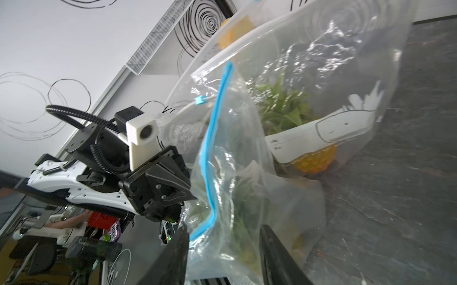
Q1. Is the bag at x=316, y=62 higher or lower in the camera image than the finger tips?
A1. higher

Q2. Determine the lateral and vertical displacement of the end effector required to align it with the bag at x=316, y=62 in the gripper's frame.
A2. right 0.108 m and up 0.082 m

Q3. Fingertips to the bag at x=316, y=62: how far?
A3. roughly 0.199 m

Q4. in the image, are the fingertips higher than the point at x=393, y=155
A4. no

